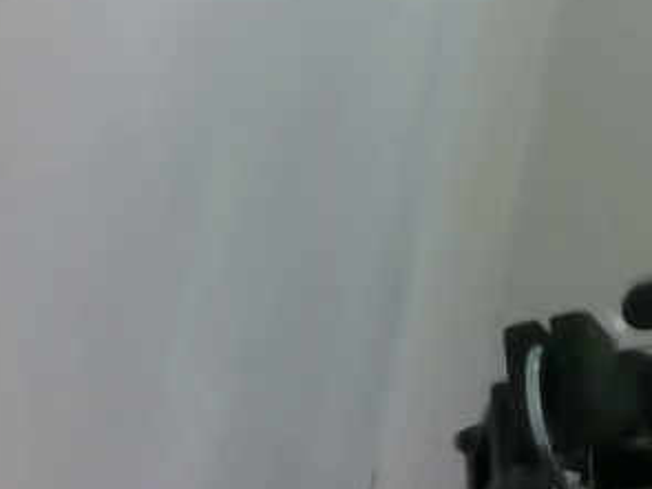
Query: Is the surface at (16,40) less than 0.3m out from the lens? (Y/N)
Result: N
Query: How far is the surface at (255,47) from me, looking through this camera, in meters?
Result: Roughly 0.907m from the viewpoint.
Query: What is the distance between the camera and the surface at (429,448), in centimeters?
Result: Looks like 141.7cm.
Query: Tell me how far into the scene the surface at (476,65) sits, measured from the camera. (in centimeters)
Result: 136.9cm or so.
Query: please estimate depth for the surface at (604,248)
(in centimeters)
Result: It's 158.2cm away.
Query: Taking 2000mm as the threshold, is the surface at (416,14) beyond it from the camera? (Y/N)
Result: N
